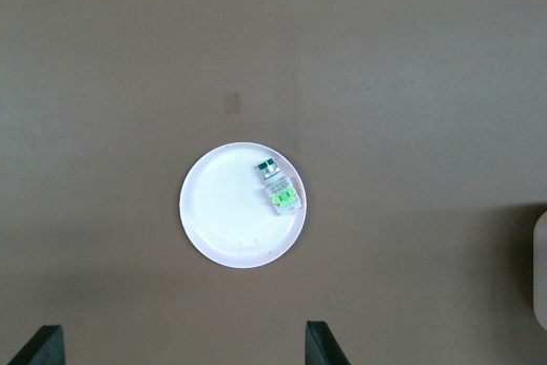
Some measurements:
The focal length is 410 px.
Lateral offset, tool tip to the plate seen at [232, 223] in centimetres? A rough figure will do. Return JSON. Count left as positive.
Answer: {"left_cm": -4}
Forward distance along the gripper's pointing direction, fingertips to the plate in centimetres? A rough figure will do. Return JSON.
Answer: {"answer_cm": 44}
